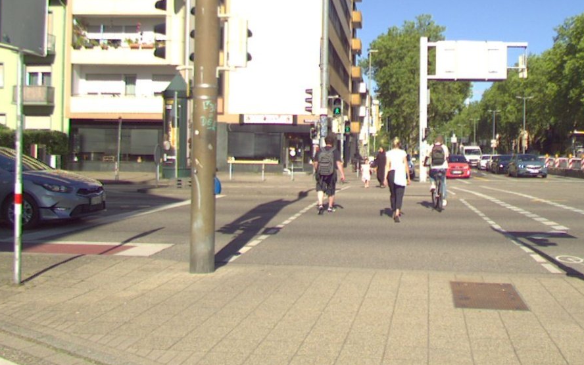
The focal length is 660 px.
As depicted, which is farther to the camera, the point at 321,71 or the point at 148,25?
the point at 148,25

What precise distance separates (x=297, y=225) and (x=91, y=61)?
29829 mm

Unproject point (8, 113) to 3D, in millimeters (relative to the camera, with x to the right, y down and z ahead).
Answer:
(-16828, -4076, 40491)

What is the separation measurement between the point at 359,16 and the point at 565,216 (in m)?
55.6

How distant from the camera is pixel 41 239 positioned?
10.6 m

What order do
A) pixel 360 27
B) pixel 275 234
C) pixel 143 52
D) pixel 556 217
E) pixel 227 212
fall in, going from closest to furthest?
pixel 275 234, pixel 556 217, pixel 227 212, pixel 143 52, pixel 360 27

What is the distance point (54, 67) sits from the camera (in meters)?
39.7

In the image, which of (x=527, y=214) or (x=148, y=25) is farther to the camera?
(x=148, y=25)

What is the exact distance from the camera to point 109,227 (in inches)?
480

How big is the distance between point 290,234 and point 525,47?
25.4 m

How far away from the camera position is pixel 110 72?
130 feet

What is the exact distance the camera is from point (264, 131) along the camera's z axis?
40.3 metres

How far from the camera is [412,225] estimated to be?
12.3m

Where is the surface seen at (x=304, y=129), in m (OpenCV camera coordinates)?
(0.81, -3.15, 39.95)

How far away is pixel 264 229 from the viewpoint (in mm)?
11601

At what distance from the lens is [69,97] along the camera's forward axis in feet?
127

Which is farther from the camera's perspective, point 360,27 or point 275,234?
point 360,27

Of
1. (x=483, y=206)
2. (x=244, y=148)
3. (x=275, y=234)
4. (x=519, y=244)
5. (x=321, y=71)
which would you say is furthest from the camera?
(x=244, y=148)

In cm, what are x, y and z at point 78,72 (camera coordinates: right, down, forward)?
(-1257, -642, 3969)

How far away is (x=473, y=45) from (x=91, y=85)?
22532mm

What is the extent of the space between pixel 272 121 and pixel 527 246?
31236mm

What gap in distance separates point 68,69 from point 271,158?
1449cm

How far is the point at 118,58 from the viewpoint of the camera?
3822 centimetres
